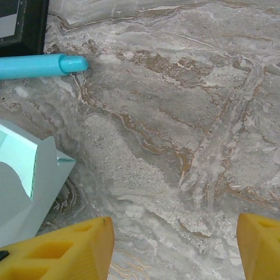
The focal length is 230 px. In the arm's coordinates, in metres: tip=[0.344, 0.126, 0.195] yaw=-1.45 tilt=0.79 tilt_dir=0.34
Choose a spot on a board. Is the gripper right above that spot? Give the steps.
Board: pixel (9, 21)
Spot straight below the gripper: (208, 220)
Gap right in the image: about -0.288 m
Gap up in the image: about 0.300 m
Image right, in the arm's axes = (cos(yaw), sin(yaw)) = (cos(-1.45), sin(-1.45)) = (0.121, -0.993)
Image up, in the arm's axes = (-sin(yaw), cos(yaw)) = (0.993, 0.121)
Move = gap right * image right + gap up * image up = -0.288 * (0.121, -0.993) + 0.300 * (0.993, 0.121) = (0.263, 0.322) m
Goal = tip + move = (0.344, 0.126) + (0.263, 0.322) = (0.607, 0.448) m
Length of the move = sqrt(0.263^2 + 0.322^2) = 0.416 m
Lined up (within 0.02 m)? 0.416 >= 0.02, so no
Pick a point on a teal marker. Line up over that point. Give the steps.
Teal marker: pixel (35, 65)
Spot straight below the gripper: (208, 220)
Gap right in the image: about -0.239 m
Gap up in the image: about 0.220 m
Image right, in the arm's axes = (cos(yaw), sin(yaw)) = (cos(-1.45), sin(-1.45)) = (0.121, -0.993)
Image up, in the arm's axes = (-sin(yaw), cos(yaw)) = (0.993, 0.121)
Move = gap right * image right + gap up * image up = -0.239 * (0.121, -0.993) + 0.220 * (0.993, 0.121) = (0.190, 0.264) m
Goal = tip + move = (0.344, 0.126) + (0.190, 0.264) = (0.534, 0.390) m
Length of the move = sqrt(0.190^2 + 0.264^2) = 0.325 m
Lined up already (within 0.02 m)? 0.325 >= 0.02, so no
